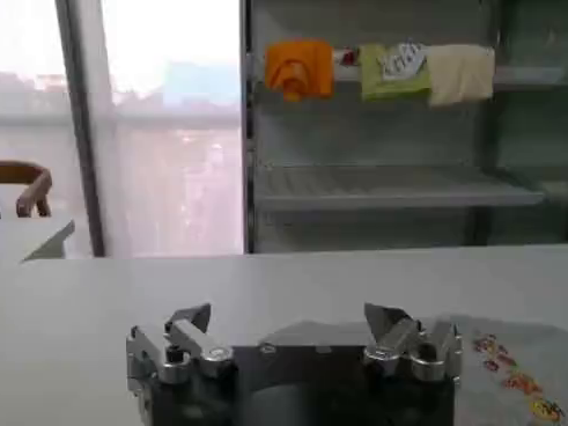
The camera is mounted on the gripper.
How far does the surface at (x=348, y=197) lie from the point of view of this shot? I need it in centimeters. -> ~115.5 centimeters.
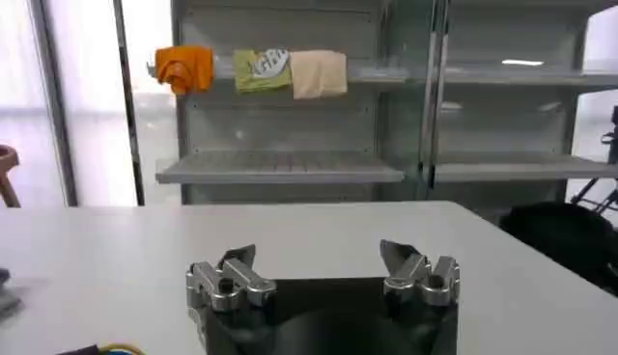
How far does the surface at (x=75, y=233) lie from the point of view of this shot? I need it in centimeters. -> ~48.5 centimeters.
